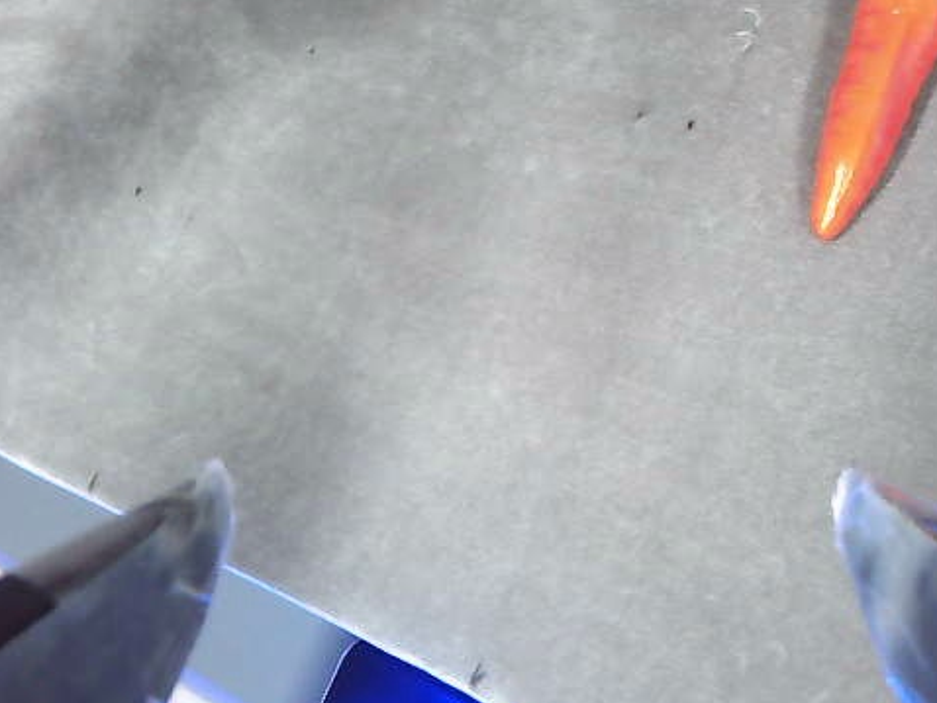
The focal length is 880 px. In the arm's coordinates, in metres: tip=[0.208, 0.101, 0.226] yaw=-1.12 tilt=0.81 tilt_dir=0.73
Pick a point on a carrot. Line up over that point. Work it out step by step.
Carrot: pixel (894, 44)
Where the gripper would land: (699, 619)
Gap right in the image ≈ 0.092 m
Gap up in the image ≈ 0.206 m
Image right, in the arm's axes = (cos(yaw), sin(yaw)) = (cos(-1.12), sin(-1.12)) = (0.436, -0.900)
Image up, in the arm's axes = (-sin(yaw), cos(yaw)) = (0.900, 0.436)
Move = gap right × image right + gap up × image up = 0.092 × (0.436, -0.900) + 0.206 × (0.900, 0.436) = (0.226, 0.007) m
Target = tip + move = (0.208, 0.101) + (0.226, 0.007) = (0.434, 0.108) m
Length of the move = √(0.226² + 0.007²) = 0.226 m
Lined up to begin with (within 0.02 m)? 0.226 ≥ 0.02, so no
